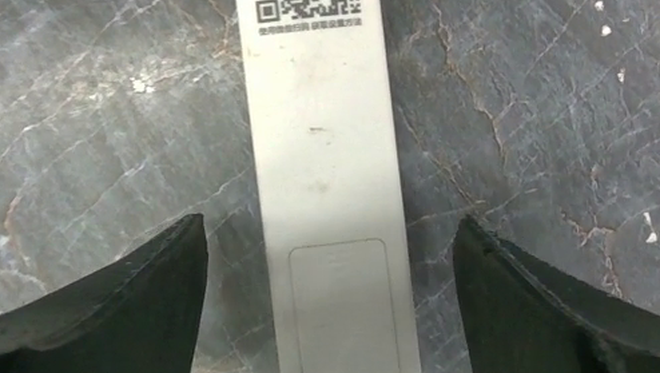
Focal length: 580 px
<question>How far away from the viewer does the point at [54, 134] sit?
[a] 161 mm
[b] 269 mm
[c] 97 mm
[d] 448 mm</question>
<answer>a</answer>
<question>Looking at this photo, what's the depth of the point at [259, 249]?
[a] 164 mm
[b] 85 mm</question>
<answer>a</answer>
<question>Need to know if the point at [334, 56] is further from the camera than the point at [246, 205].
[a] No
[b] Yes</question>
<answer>a</answer>
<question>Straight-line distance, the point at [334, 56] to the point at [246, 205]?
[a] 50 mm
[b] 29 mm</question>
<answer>a</answer>
